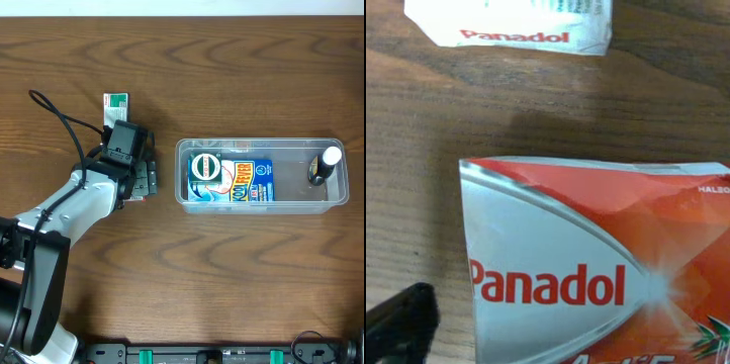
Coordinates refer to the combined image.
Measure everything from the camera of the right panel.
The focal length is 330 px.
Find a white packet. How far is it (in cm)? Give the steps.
Position in the image: (513, 23)
Edge pixels: (420, 27), (612, 27)
Apparent size = 612 - 420 = 192 px
Real size ≈ 4.9 cm
Depth = focal length · real size / apparent size = 330 · 4.9 / 192 = 8.4 cm
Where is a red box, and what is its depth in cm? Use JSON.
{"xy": [609, 264], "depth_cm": 7.1}
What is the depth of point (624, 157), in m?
0.104
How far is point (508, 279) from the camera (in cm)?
7.1
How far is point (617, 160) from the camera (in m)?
0.104
